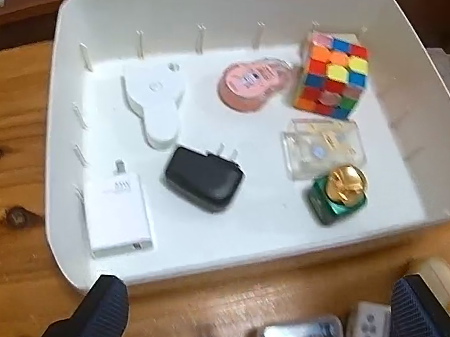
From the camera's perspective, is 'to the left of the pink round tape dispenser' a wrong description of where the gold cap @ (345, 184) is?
yes
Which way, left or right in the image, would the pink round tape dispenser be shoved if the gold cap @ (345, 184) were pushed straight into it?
left
